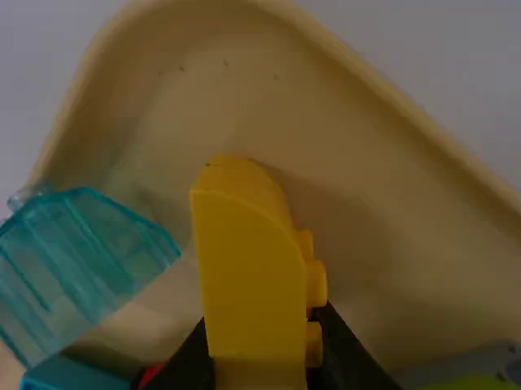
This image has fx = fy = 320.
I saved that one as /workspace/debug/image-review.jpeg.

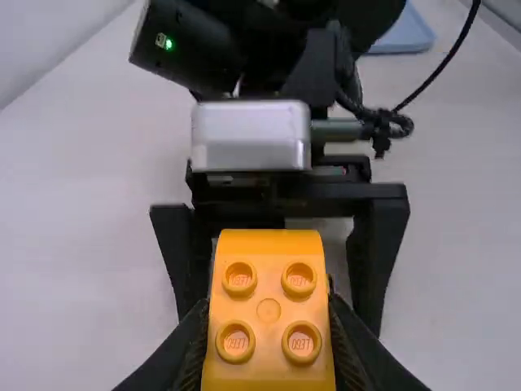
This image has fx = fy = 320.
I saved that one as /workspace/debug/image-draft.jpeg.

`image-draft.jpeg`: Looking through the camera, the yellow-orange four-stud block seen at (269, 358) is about 7.7 centimetres away.
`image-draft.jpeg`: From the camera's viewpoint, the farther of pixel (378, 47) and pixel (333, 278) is pixel (378, 47).
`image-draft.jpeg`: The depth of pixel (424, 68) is 40.0 centimetres.
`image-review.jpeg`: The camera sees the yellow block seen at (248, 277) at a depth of 6.3 centimetres.
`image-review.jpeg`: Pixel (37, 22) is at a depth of 7.9 centimetres.
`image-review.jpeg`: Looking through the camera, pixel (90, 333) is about 11.6 centimetres away.
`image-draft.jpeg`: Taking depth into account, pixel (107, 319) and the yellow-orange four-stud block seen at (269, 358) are 16.0 centimetres apart.
